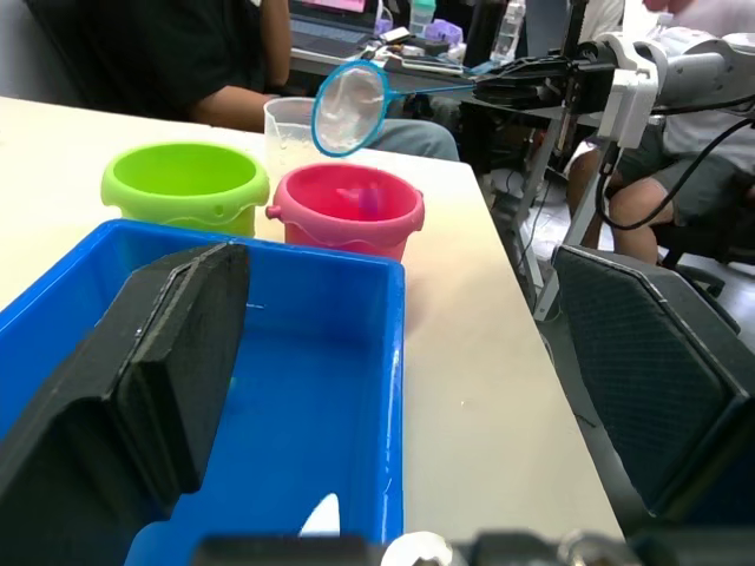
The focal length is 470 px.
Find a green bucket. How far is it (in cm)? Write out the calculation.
Position in the image: (201, 201)
Edges: (105, 172), (268, 196)
Size in the image = sqrt((268 - 105)^2 + (196 - 172)^2) = 165 px
Physical size: about 11.3 cm
Distance from the camera = focal length * physical size / size in the image = 470 * 11.3 / 165 = 32.2 cm
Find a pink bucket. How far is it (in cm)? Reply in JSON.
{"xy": [347, 206], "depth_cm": 40.1}
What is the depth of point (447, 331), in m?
0.38
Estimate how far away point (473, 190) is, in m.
0.62
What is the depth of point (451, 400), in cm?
31.3
